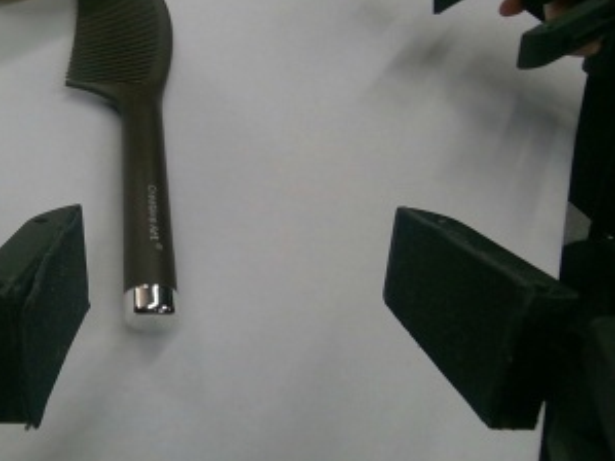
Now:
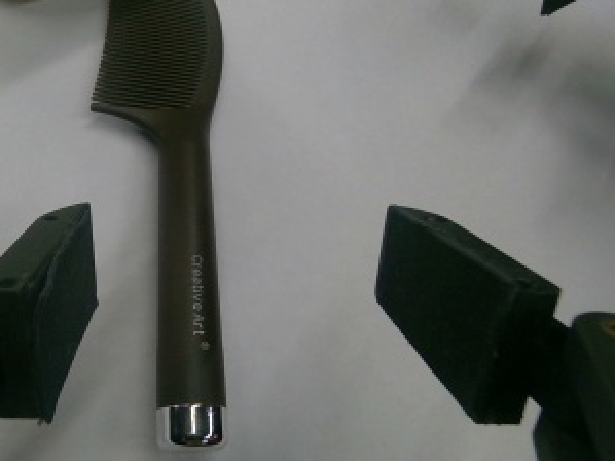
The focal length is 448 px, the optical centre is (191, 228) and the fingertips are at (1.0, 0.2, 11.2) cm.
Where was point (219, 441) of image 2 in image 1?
[172, 312]
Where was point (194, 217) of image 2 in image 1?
[150, 162]
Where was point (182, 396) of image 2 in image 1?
[142, 280]
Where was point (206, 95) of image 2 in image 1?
[160, 71]
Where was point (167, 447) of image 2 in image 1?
[132, 320]
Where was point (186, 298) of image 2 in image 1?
[144, 216]
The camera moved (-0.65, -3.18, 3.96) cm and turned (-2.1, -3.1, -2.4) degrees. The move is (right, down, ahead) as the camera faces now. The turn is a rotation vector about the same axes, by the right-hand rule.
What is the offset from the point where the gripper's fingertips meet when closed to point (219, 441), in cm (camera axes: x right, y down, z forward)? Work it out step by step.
Match in image 1: (172, 312)
Lens distortion: small
Without the rotation = (172, 312) rotated by (2.1, 3.1, 2.4) degrees = (193, 295)
Shift in y = 295 - 441 = -146 px
Pixels from centre = 295 - 228 = 67 px
Depth = (focal length * move down - pixels from centre * move ahead) / shift = (448 * (-3.18) - 67 * 3.96) / (-146) = (-1424.64 - 265.32) / (-146) = -1689.96 / (-146) = 11.6 cm
Right of the camera = (x - centre x) * depth / focal length = (219 - 191) * 11.6 / 448 = 0.7 cm
Down from the camera = (y - centre y) * depth / focal length = (441 - 228) * 11.6 / 448 = 5.5 cm
Offset = (right, down, depth) - fingertips = (0.7, 5.5, 11.6) - (1.0, 0.2, 11.2) = (-0.3, 5.3, 0.4) cm
Between the fingers? no
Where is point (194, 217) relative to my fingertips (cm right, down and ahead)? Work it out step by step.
Match in image 1: (150, 162)
Lens distortion: small
Without the rotation = (150, 162) rotated by (2.1, 3.1, 2.4) degrees = (177, 144)
Shift in y = 144 - 217 = -73 px
Pixels from centre = 144 - 228 = -84 px
Depth = (focal length * move down - pixels from centre * move ahead) / shift = (448 * (-3.18) - (-84) * 3.96) / (-73) = (-1424.64 - (-332.64)) / (-73) = -1092 / (-73) = 15.0 cm
Right of the camera = (x - centre x) * depth / focal length = (194 - 191) * 15.0 / 448 = 0.1 cm
Down from the camera = (y - centre y) * depth / focal length = (217 - 228) * 15.0 / 448 = -0.4 cm
Offset = (right, down, depth) - fingertips = (0.1, -0.4, 15.0) - (1.0, 0.2, 11.2) = (-0.9, -0.6, 3.8) cm
Between the fingers? no
